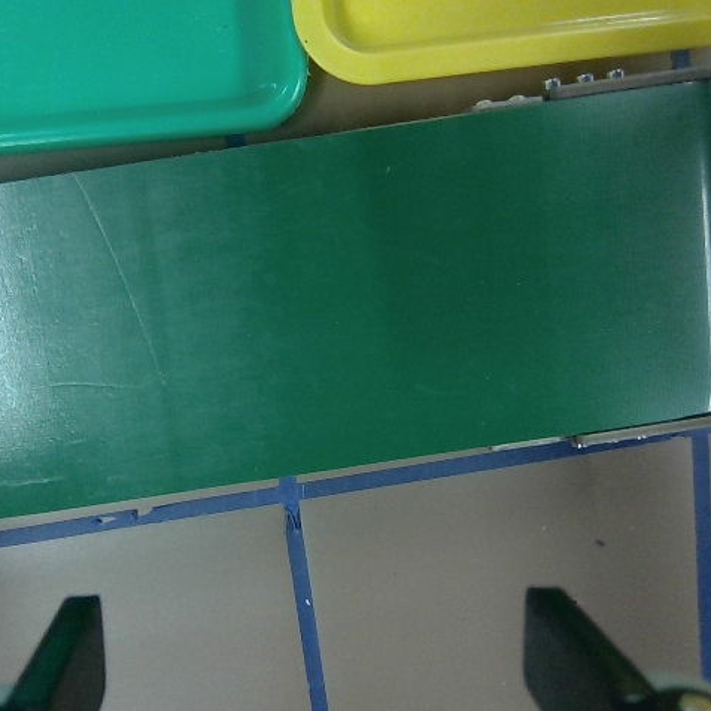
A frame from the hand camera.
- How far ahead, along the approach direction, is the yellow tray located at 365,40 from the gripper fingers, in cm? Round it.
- 22 cm
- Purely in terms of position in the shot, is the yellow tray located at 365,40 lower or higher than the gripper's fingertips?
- higher
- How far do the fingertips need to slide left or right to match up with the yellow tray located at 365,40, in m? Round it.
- 0.04 m right
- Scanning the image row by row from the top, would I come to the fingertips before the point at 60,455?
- no
